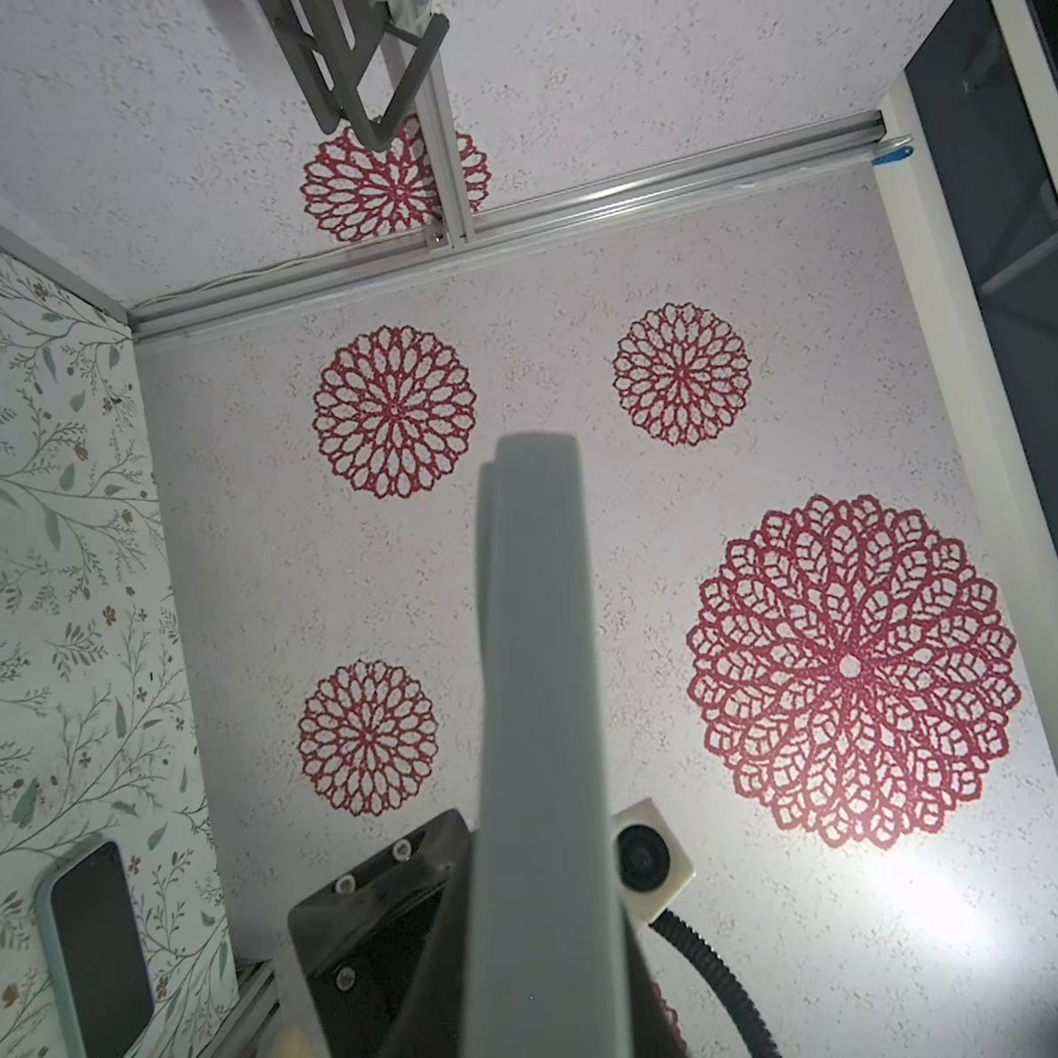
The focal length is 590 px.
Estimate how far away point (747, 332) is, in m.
0.739
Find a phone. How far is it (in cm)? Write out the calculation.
Pixel: (89, 927)
Opposite edges: (47, 960), (139, 939)
Size in the image = sqrt((139 - 47)**2 + (960 - 939)**2) = 94 px
Real size ~ 7.2 cm
Depth = focal length * real size / size in the image = 590 * 7.2 / 94 = 45.2 cm
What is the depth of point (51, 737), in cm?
47.3
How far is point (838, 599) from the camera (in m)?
0.707
